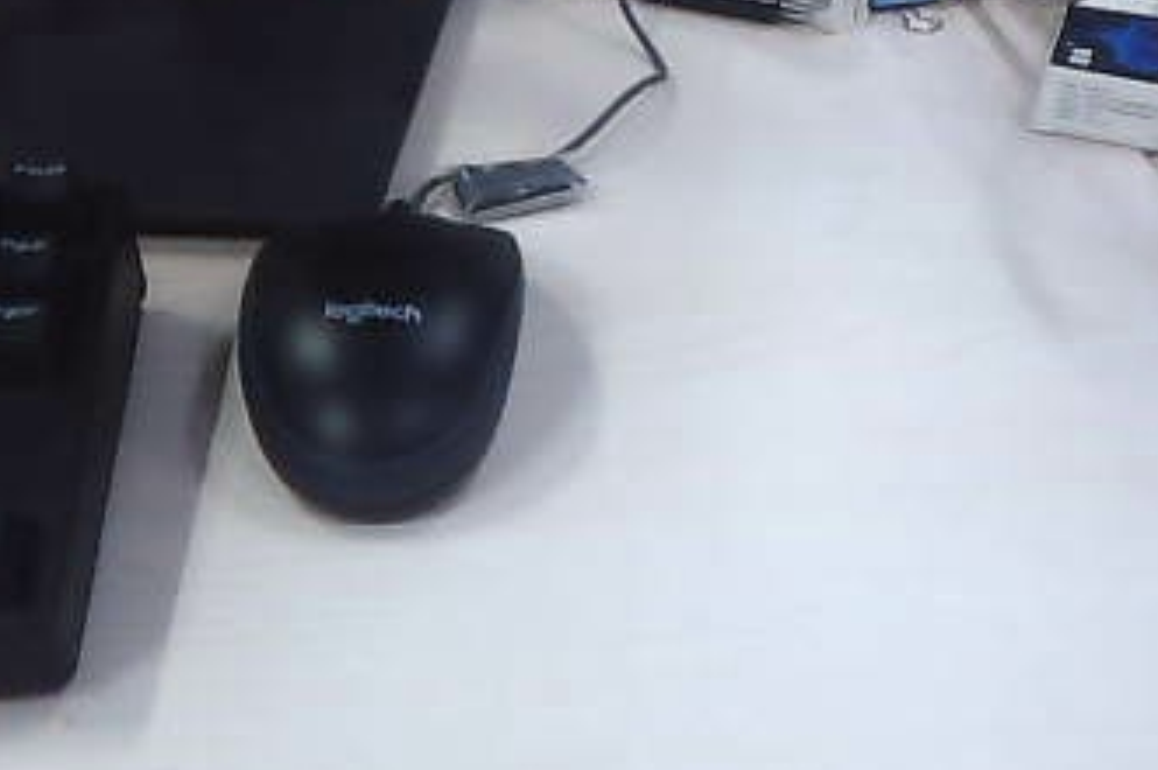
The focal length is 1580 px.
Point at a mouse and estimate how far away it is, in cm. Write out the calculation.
Position in the image: (379, 323)
Endpoints: (239, 364), (512, 364)
Apparent span = 512 - 239 = 273 px
True span ~ 5.7 cm
Distance from the camera = focal length * true span / apparent span = 1580 * 5.7 / 273 = 33.0 cm
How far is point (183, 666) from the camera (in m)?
0.293
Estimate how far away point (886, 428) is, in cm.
36.3
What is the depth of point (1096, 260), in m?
0.430
